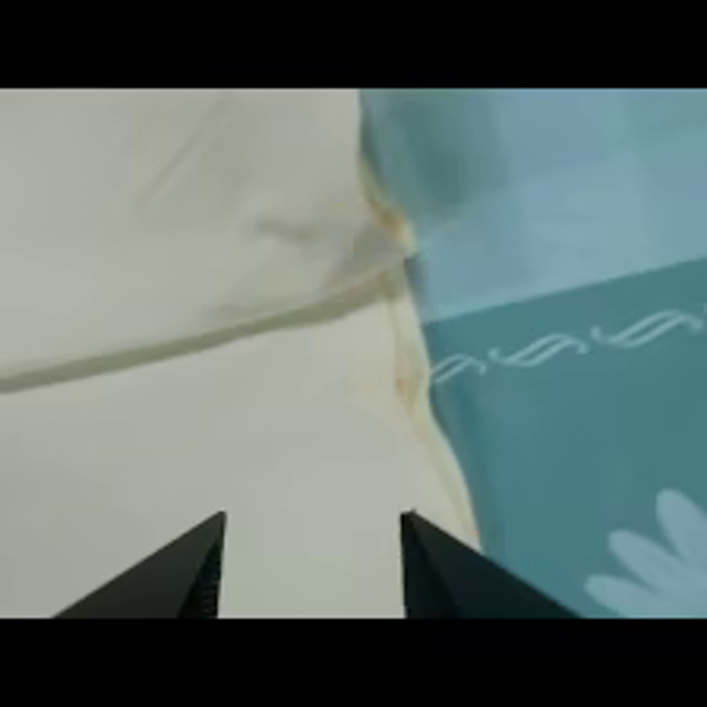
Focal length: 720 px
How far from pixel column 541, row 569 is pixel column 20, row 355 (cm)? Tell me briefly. approx 26.5 centimetres
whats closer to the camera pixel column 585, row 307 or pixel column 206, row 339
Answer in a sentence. Pixel column 585, row 307 is the nearer one.
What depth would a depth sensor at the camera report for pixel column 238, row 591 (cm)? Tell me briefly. 33.2 centimetres, roughly.
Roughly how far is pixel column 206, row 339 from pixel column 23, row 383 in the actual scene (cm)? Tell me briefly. Estimated: 11.6 centimetres.
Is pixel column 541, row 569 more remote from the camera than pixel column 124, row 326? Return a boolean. false
